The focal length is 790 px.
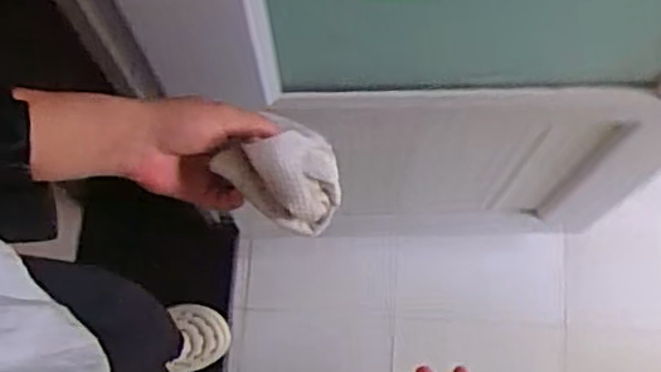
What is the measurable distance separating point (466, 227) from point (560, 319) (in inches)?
9.68

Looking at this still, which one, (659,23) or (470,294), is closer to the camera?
(659,23)

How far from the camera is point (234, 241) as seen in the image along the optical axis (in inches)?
56.83

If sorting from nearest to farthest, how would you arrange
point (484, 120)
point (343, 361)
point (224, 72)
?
point (224, 72) → point (484, 120) → point (343, 361)

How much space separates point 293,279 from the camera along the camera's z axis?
1.453 metres

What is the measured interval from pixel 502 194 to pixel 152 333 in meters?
0.577

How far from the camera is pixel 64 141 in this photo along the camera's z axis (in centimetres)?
52.8

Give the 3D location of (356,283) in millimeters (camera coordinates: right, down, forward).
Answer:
(49, 178, 1452)

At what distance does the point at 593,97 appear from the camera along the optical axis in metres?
0.810

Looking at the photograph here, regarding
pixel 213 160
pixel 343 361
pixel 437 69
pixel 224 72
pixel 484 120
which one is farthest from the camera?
pixel 343 361

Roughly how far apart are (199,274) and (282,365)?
0.222 m

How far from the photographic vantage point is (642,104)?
2.679 ft

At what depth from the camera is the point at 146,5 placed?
618 mm

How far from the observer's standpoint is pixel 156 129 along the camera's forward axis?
1.801 feet

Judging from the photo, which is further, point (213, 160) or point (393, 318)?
point (393, 318)

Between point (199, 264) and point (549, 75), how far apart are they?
0.837 meters

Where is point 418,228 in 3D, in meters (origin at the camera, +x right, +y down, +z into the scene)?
(0.160, 0.078, 1.434)

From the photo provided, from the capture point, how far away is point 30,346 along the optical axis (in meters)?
0.376

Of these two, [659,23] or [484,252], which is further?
[484,252]

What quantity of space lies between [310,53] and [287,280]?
0.760 m

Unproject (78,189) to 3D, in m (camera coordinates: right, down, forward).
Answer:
(-0.439, 0.007, 1.397)

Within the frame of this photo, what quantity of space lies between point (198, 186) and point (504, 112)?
0.389 m

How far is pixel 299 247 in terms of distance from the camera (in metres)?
1.455
